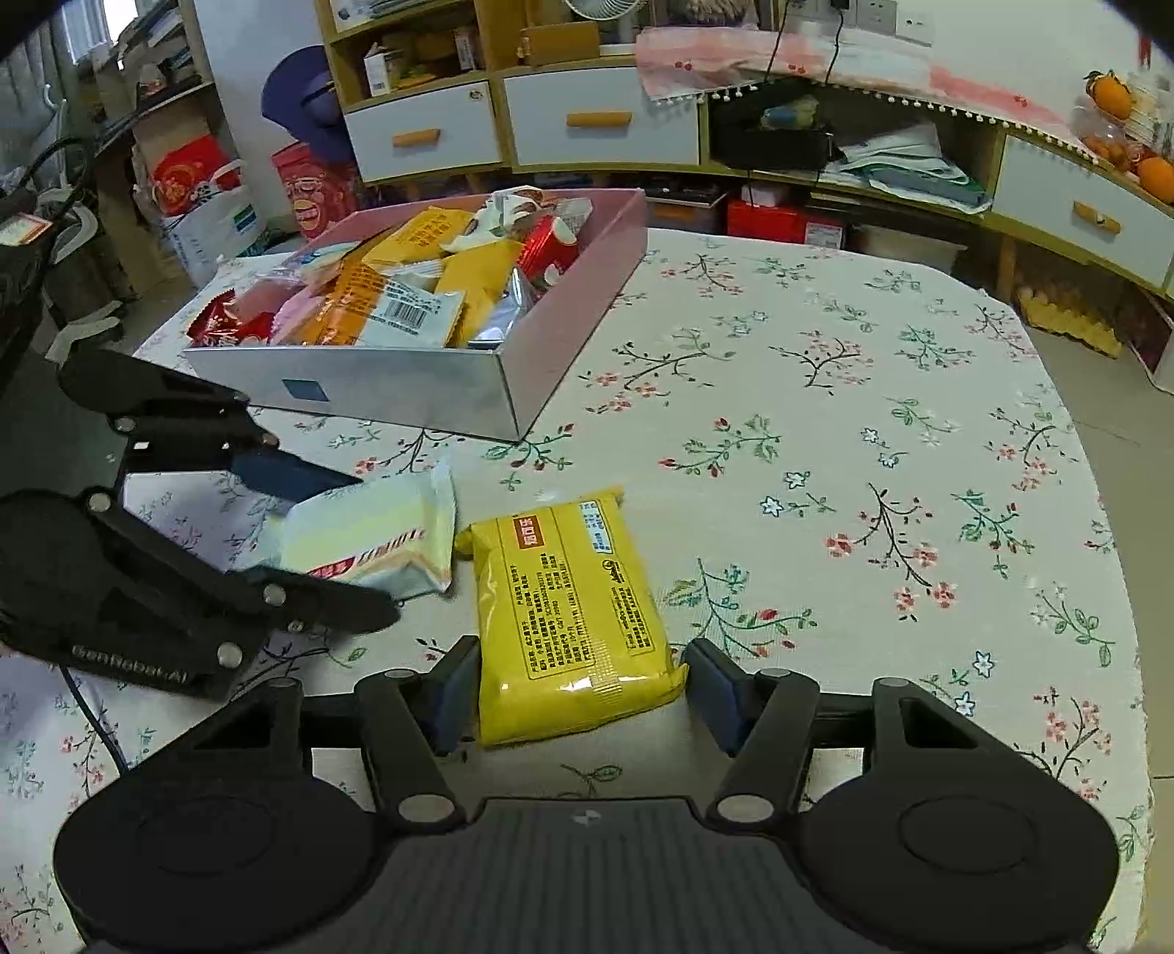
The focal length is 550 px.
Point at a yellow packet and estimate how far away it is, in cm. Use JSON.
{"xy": [577, 654], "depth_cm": 13.3}
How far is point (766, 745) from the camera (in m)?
0.071
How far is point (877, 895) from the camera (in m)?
0.037
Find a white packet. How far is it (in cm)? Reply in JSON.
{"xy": [385, 531], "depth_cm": 17.9}
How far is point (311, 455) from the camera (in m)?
0.242
